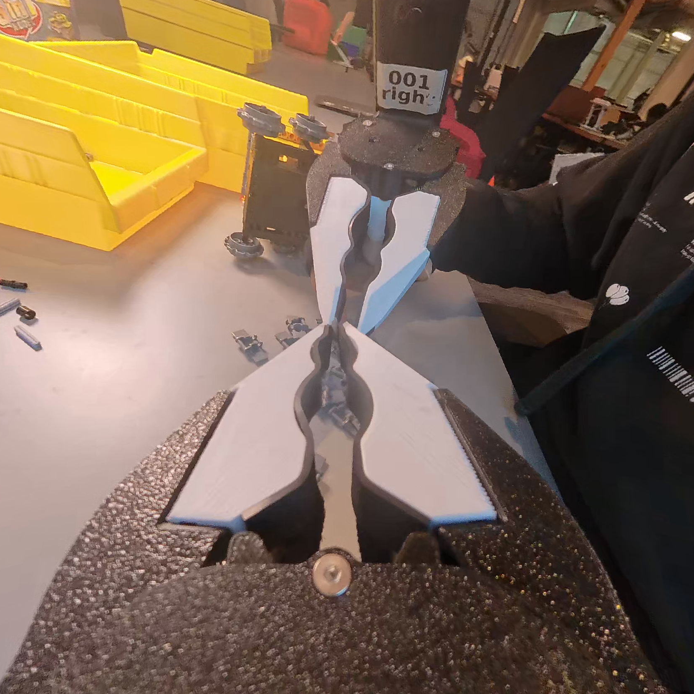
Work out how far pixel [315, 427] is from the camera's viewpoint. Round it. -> around 23 centimeters
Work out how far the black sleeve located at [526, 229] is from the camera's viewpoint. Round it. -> around 35 centimeters
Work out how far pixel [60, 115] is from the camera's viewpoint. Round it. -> around 41 centimeters
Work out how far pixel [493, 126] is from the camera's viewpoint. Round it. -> around 109 centimeters
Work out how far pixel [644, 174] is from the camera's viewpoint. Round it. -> around 29 centimeters
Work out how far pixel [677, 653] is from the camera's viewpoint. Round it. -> around 16 centimeters
